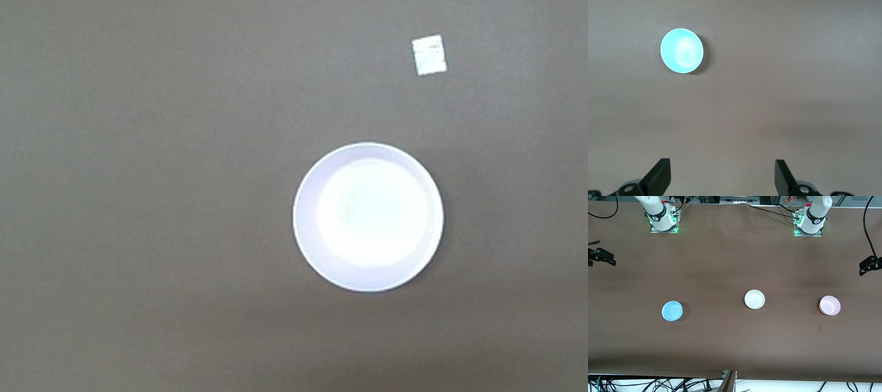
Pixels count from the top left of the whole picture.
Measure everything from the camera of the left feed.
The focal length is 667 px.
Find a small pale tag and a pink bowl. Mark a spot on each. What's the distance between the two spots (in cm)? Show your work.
Small pale tag: pixel (429, 55), depth ~ 55.6 cm
Pink bowl: pixel (366, 216), depth ~ 56.9 cm
Gap across the image ~ 14.5 cm
Depth gap = 56.9 - 55.6 = 1.3 cm
Straight-line distance = sqrt(gap across the image**2 + depth gap**2) = sqrt(14.5**2 + 1.3**2) = 14.6 cm
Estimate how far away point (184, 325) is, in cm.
59.2
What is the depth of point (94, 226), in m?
0.589
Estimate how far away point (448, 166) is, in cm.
56.3
